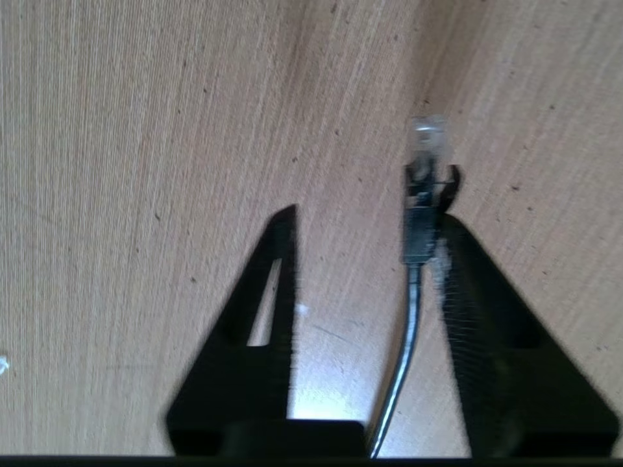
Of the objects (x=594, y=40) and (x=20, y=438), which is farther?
(x=20, y=438)

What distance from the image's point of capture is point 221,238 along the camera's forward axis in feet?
0.492

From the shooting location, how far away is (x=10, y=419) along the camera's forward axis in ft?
0.626

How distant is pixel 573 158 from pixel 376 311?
84 millimetres

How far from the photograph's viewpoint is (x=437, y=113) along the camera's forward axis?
129 mm

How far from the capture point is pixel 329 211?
0.144 meters

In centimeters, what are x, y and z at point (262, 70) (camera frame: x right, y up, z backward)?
(-1.5, 4.9, -12.8)

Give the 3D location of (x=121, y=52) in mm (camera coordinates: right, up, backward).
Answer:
(-58, 55, -130)

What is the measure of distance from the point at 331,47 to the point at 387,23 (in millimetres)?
17

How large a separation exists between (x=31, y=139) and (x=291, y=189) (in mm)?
87

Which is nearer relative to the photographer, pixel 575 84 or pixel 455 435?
pixel 575 84

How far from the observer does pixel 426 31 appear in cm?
12.1

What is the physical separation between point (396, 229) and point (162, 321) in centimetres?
9.7

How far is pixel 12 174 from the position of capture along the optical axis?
5.77 inches

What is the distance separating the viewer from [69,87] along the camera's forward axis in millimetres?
134

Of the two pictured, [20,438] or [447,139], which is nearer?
[447,139]

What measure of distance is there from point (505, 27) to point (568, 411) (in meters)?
0.104

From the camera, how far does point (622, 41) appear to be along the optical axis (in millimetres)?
118

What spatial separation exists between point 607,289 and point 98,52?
0.189m

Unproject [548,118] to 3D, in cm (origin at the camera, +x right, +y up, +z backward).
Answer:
(7.4, 3.6, -12.7)

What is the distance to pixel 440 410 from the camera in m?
0.174
